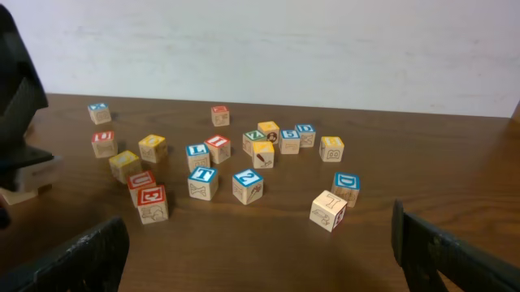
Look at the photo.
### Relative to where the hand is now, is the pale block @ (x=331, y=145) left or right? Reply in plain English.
Right!

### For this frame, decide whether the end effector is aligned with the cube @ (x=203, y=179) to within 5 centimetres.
No

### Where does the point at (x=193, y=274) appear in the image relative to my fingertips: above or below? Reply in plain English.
The point at (x=193, y=274) appears below the fingertips in the image.

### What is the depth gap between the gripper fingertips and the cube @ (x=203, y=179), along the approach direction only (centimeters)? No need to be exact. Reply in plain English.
I'd say 21 centimetres.

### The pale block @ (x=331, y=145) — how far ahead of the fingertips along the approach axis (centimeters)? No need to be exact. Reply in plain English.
Around 31 centimetres forward.

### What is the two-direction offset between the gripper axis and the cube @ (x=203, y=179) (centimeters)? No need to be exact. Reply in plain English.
Move 7 centimetres left and 11 centimetres down.

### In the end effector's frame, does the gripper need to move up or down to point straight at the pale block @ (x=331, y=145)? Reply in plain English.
Go down.

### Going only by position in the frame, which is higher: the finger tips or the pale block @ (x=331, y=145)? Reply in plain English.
The pale block @ (x=331, y=145) is higher in the frame.

